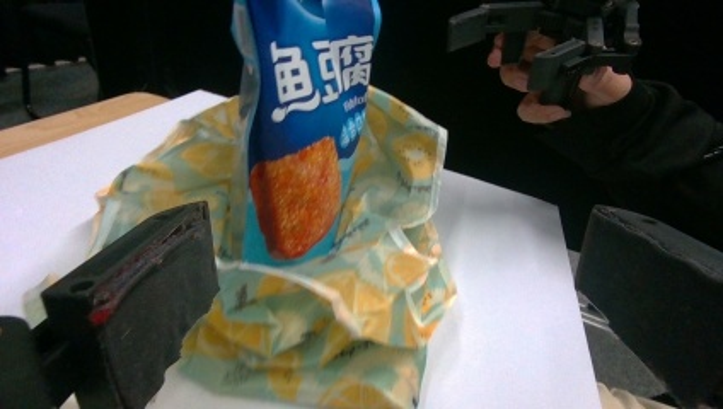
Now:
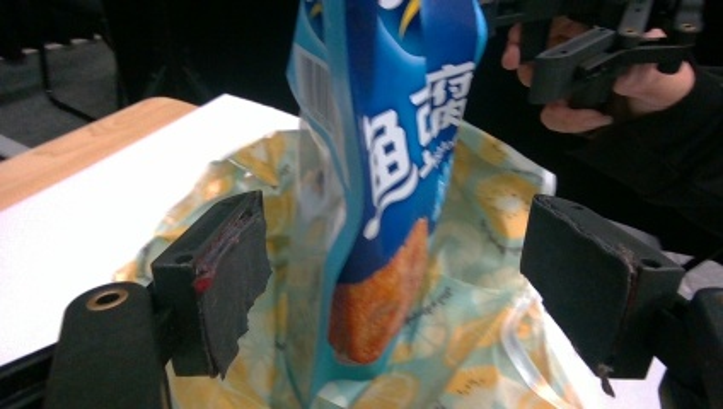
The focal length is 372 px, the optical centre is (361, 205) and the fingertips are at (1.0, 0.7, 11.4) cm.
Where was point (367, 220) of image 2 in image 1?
[273, 107]
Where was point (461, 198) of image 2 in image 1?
[384, 158]
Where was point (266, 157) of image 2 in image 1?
[226, 120]
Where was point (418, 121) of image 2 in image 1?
[320, 62]
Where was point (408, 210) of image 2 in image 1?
[313, 121]
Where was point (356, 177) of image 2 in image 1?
[262, 75]
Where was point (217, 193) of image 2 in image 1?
[184, 142]
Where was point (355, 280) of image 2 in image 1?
[269, 158]
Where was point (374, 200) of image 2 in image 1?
[280, 99]
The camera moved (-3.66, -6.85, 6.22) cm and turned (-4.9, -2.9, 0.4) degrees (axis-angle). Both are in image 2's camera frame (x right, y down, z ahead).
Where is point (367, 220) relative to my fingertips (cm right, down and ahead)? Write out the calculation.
Same point in image 1: (273, 107)
Lens distortion: small
With the camera's turn undone = (273, 107) rotated by (4.9, 2.9, -0.4) degrees = (290, 74)
Parallax in y = 74 - 220 = -146 px
Pixels from centre = 74 - 205 = -131 px
Depth = (focal length * move down - pixels from centre * move ahead) / parallax = (372 * (-6.85) - (-131) * 6.22) / (-146) = (-2548.2 - (-814.82)) / (-146) = -1733.38 / (-146) = 11.9 cm
Right of the camera = (x - centre x) * depth / focal length = (367 - 361) * 11.9 / 372 = 0.2 cm
Down from the camera = (y - centre y) * depth / focal length = (220 - 205) * 11.9 / 372 = 0.5 cm
Offset = (right, down, depth) - fingertips = (0.2, 0.5, 11.9) - (1.0, 0.7, 11.4) = (-0.8, -0.2, 0.5) cm
Between the fingers? maybe
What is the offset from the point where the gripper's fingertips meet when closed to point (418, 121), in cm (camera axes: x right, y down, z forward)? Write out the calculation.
Same point in image 1: (320, 62)
Lens distortion: small
With the camera's turn undone = (320, 62) rotated by (4.9, 2.9, -0.4) degrees = (337, 25)
Parallax in y = 25 - 121 = -96 px
Pixels from centre = 25 - 205 = -180 px
Depth = (focal length * move down - pixels from centre * move ahead) / parallax = (372 * (-6.85) - (-180) * 6.22) / (-96) = (-2548.2 - (-1119.6)) / (-96) = -1428.6 / (-96) = 14.9 cm
Right of the camera = (x - centre x) * depth / focal length = (418 - 361) * 14.9 / 372 = 2.3 cm
Down from the camera = (y - centre y) * depth / focal length = (121 - 205) * 14.9 / 372 = -3.4 cm
Offset = (right, down, depth) - fingertips = (2.3, -3.4, 14.9) - (1.0, 0.7, 11.4) = (1.3, -4.1, 3.5) cm
Between the fingers? no
